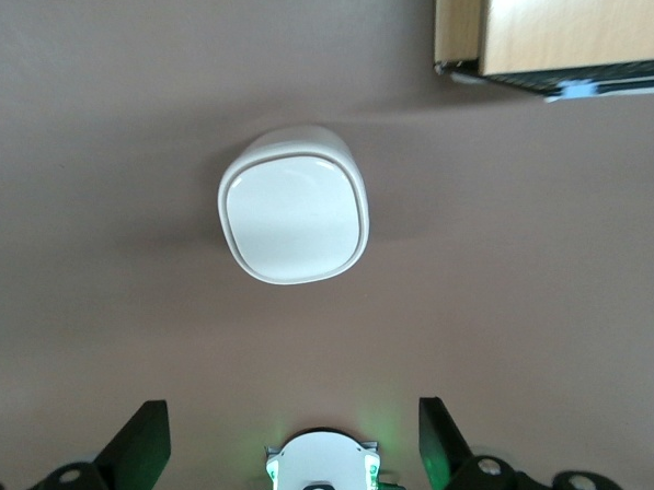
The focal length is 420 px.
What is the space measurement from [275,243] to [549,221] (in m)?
0.358

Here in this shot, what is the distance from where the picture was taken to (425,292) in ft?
1.884

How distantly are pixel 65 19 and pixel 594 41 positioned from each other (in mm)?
486

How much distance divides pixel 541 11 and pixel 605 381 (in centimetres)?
58.4

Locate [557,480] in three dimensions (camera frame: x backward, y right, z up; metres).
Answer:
(-0.092, 0.051, -0.052)

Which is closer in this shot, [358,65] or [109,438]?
[358,65]

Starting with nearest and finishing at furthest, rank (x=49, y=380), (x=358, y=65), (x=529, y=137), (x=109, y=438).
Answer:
1. (x=358, y=65)
2. (x=529, y=137)
3. (x=49, y=380)
4. (x=109, y=438)

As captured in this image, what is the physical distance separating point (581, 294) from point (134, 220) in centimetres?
60.2

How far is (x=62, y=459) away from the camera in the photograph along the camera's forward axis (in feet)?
2.342

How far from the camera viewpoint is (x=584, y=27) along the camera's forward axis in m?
0.295

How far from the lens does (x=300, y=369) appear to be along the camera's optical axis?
63.0cm

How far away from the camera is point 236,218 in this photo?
0.378 m

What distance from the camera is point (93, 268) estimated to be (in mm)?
556

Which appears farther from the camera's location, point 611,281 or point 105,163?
point 611,281

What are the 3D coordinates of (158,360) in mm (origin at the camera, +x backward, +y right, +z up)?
(-621, -251, -172)

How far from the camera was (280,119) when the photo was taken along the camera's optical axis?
0.476 m

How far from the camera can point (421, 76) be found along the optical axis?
18.02 inches

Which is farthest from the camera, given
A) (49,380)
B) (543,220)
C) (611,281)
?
(49,380)

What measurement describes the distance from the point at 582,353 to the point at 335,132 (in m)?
0.488

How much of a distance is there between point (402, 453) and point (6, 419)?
0.653 m

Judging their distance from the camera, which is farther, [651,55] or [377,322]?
[377,322]

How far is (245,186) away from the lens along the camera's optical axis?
0.365 metres

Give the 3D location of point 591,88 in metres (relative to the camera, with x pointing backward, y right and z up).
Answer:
(-0.226, 0.141, 0.084)
